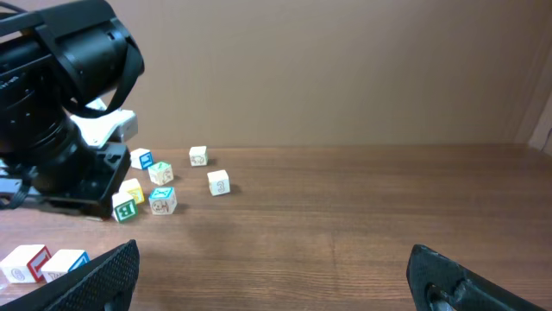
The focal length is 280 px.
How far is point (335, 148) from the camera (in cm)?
62.4
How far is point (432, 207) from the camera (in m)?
0.418
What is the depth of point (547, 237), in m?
0.358
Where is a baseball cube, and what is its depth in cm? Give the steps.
Location: (26, 260)
Edge pixels: (25, 245), (25, 282)
Apparent size = 282 - 245 = 37 px
Actual size: about 4.0 cm
Depth = focal length * actual size / apparent size = 280 * 4.0 / 37 = 30.3 cm
